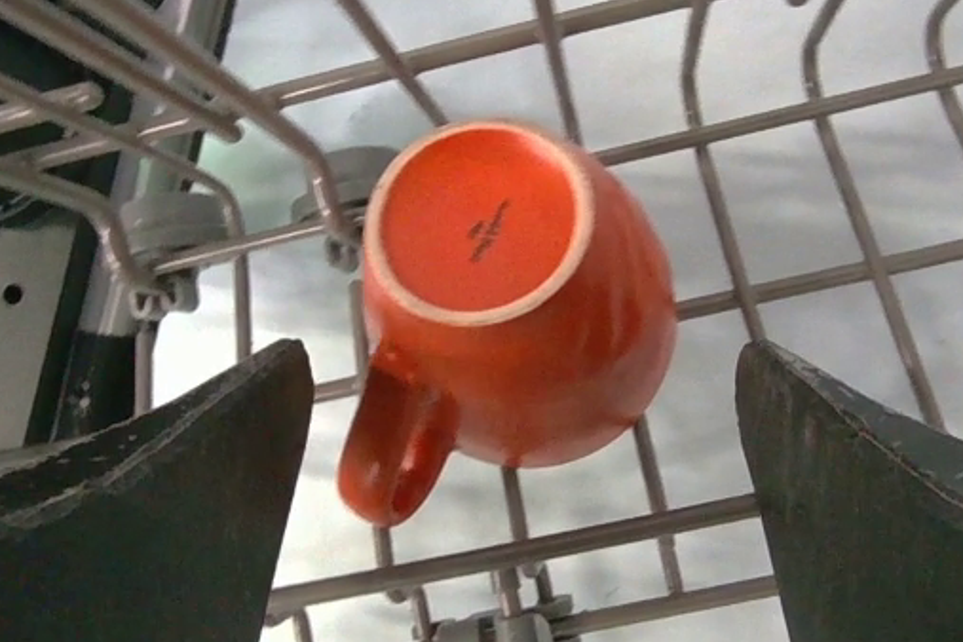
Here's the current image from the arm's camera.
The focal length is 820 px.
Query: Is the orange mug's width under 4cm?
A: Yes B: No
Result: B: No
